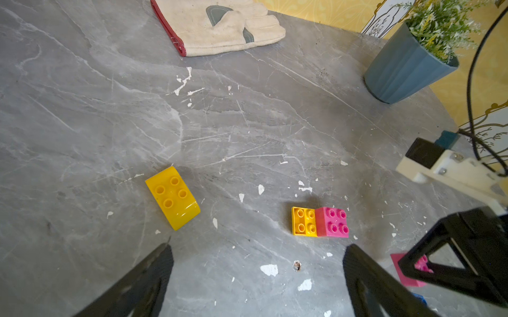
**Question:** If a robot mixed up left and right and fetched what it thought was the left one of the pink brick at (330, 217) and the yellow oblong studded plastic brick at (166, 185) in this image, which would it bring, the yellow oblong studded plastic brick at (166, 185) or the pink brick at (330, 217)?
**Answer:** The pink brick.

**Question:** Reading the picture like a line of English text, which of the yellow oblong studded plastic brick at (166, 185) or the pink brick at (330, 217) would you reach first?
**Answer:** The yellow oblong studded plastic brick.

